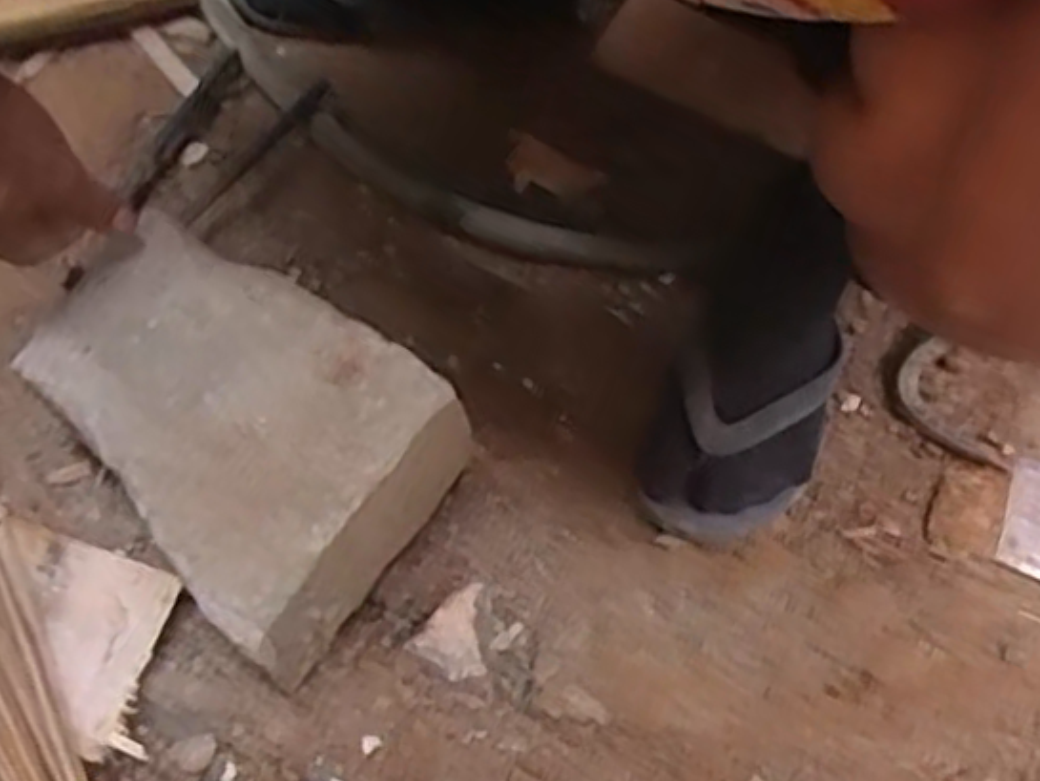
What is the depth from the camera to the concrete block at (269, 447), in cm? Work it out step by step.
Opposite edges: (79, 285), (392, 561)
Actual size across the view: about 22.7 cm
Size in pixels = sqrt((392 - 79)^2 + (561 - 285)^2) = 417 px
Focal length: about 1110 px
Distance from the camera = focal length * actual size / size in pixels = 1110 * 22.7 / 417 = 60.4 cm
